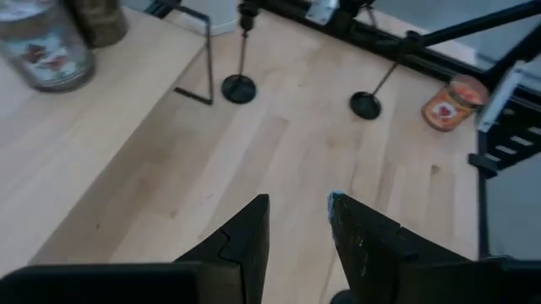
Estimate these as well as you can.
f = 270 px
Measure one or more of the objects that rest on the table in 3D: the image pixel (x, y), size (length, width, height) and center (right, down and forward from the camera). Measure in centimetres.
- black round base stand: [237, 89], [6.5, 6.1, 1.7], [-6.1, -12.1, 52.6] cm

